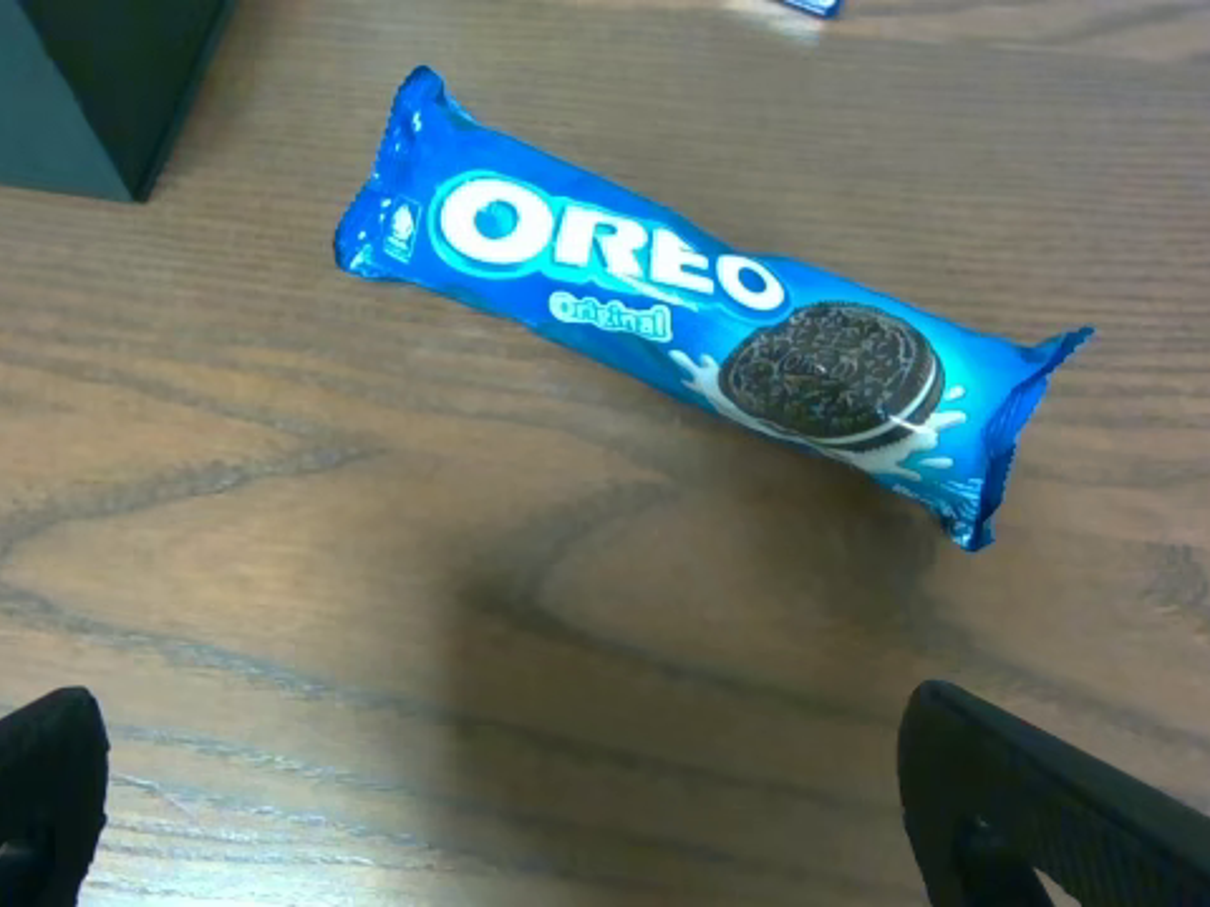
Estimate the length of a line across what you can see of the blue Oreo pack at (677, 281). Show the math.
True size ≈ 16.9 cm
Edge pixels: (381, 149), (1016, 433)
Size in pixels = √((1016 − 381)² + (433 − 149)²) = 696 px
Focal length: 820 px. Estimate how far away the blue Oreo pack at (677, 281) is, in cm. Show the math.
Depth = focal length × true size / size in pixels = 820 × 16.9 / 696 = 19.9 cm
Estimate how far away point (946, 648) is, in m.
0.200
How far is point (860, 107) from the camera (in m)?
0.271
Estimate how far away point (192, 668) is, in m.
0.199
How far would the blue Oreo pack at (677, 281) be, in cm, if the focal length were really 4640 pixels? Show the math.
Depth = focal length × true size / size in pixels = 4640 × 16.9 / 696 = 112.7 cm
